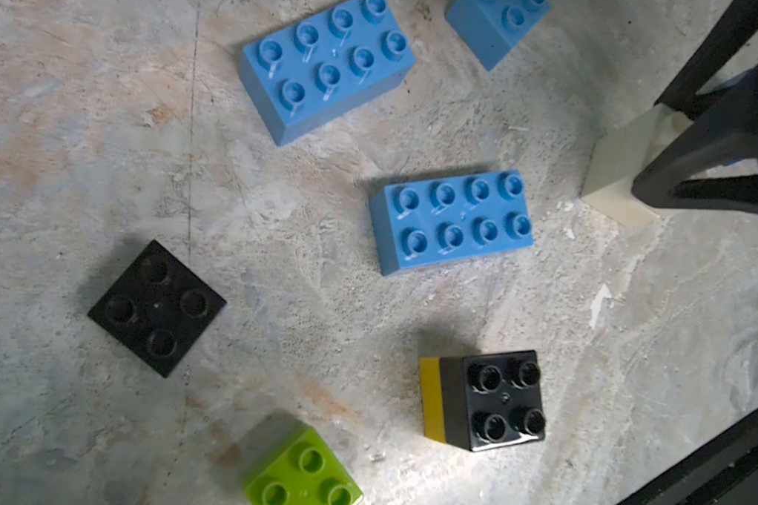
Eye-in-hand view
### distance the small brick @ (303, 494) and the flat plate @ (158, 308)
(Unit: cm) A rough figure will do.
About 8 cm, straight-line.

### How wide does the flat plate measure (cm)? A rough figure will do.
3 cm wide.

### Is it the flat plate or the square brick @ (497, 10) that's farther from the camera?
The square brick is farther.

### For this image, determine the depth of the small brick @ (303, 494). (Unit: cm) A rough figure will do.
Roughly 17 cm.

